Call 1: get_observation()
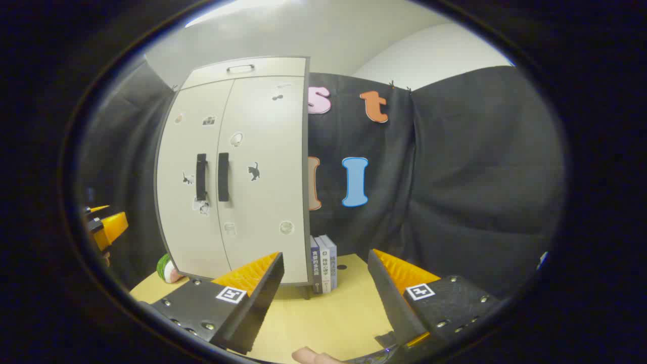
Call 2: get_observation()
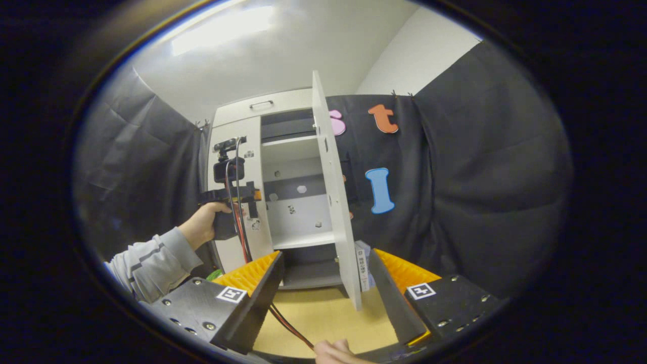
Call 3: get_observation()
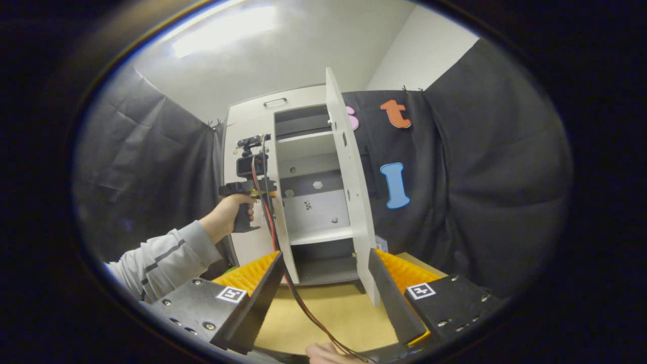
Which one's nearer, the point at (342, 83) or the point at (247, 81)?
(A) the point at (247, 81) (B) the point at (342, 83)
A
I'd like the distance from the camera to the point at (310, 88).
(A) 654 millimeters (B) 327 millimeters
A
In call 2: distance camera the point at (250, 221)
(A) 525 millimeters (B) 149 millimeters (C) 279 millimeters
A
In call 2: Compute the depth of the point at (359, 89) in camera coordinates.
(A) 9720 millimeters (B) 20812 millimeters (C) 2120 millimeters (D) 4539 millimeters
C
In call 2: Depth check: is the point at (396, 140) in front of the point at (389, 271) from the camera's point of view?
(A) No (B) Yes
A
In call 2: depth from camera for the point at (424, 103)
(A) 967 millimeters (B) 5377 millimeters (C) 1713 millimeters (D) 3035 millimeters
A
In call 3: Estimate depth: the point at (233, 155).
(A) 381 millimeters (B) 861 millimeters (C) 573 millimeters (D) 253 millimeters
C
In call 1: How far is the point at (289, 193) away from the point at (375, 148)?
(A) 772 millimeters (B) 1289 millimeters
A
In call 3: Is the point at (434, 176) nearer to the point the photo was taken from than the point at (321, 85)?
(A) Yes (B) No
B
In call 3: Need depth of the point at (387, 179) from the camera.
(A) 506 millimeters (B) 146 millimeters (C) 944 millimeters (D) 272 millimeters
C
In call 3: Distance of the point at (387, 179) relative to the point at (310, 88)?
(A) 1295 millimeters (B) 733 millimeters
B
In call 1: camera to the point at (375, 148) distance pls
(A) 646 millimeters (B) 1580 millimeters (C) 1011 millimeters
C
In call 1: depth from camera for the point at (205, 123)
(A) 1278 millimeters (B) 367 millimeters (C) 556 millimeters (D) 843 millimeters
B
